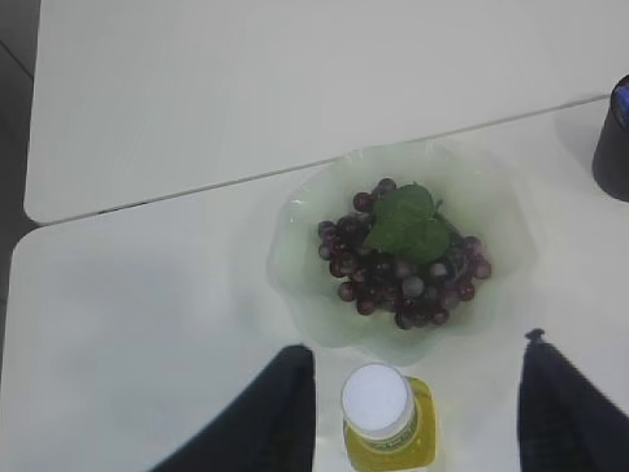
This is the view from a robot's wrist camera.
claw tip to the yellow bottle at (389, 423) distance:
24.5cm.
